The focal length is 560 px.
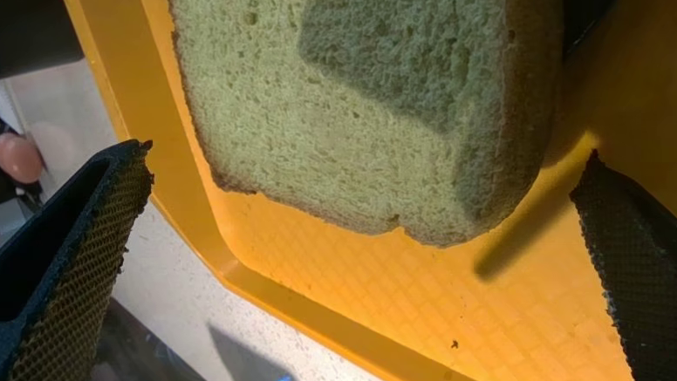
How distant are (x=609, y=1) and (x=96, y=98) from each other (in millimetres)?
370

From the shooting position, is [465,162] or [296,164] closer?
[465,162]

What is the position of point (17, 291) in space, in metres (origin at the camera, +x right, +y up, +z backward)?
(-0.046, -0.015, -0.078)

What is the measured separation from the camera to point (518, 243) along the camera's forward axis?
0.160 metres

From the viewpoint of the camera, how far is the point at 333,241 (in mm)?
233

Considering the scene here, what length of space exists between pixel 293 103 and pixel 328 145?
0.053 ft

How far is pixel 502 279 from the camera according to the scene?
0.561 ft

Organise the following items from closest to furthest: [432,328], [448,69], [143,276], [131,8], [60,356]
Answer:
[60,356], [448,69], [432,328], [131,8], [143,276]

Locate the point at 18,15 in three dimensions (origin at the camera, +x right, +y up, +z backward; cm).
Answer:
(-20.3, 11.1, -34.5)

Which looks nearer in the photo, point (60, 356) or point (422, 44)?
point (60, 356)

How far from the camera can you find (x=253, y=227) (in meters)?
0.287

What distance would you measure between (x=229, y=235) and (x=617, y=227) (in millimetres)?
237

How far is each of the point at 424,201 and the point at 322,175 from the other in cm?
3.9

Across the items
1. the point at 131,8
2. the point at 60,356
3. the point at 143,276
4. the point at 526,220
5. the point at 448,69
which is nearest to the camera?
the point at 60,356

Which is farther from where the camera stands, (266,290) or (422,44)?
(266,290)

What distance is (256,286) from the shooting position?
0.985ft

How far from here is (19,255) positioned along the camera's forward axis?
0.271ft

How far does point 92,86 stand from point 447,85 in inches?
13.60

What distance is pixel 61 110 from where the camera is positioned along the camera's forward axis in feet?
1.565

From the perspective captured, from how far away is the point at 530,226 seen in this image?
15.5cm

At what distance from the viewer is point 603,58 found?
0.122 meters

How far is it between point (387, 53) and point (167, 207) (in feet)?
0.756

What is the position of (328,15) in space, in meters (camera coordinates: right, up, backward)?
(-0.003, 0.041, -0.133)
